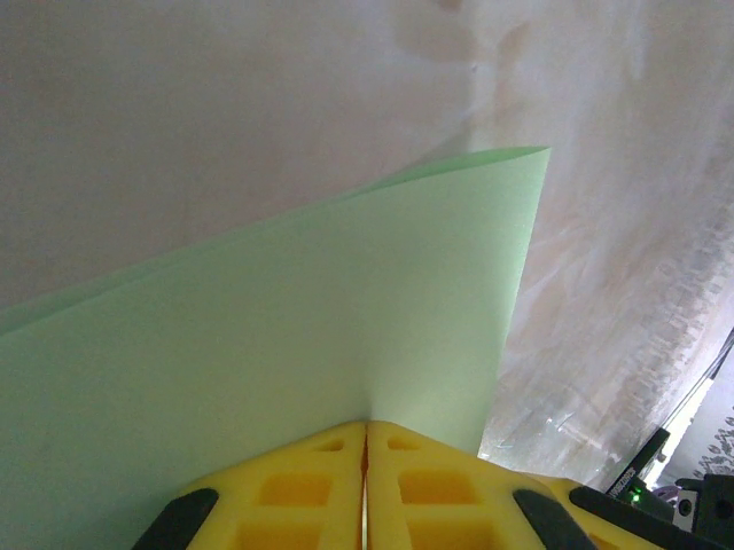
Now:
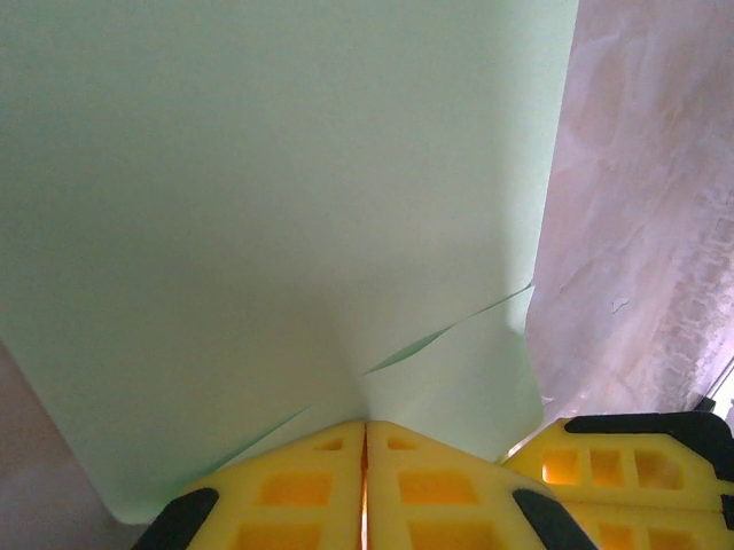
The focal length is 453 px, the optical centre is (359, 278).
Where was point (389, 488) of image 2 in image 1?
on the gripper
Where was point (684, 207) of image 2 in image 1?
[631, 329]
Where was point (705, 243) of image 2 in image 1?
[657, 337]
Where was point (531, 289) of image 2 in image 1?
hidden
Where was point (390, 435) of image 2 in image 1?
on the gripper
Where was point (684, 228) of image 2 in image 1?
[632, 341]
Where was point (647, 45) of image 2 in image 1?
[588, 258]
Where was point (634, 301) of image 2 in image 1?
[579, 411]
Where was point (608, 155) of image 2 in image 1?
[548, 343]
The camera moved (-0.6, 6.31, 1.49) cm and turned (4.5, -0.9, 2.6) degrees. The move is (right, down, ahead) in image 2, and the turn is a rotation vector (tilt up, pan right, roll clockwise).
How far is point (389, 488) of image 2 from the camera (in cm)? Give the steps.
Same point in image 1: it moves with the camera, so can't triangulate
Depth ≈ 6.4 cm
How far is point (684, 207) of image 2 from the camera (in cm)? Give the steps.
Same point in image 1: (631, 329)
Lens distortion: small
Corrected for the turn = (631, 329) rotated by (-4.5, 0.9, -2.6) degrees = (647, 353)
Shift in y = 353 - 207 = 146 px
Pixels from centre = 353 - 278 = 75 px
Depth = (focal length · move down - pixels from centre · move ahead) / shift = (453 · 6.31 - 75 · 1.49) / 146 = (2858.43 - 111.75) / 146 = 2746.68 / 146 = 18.8 cm
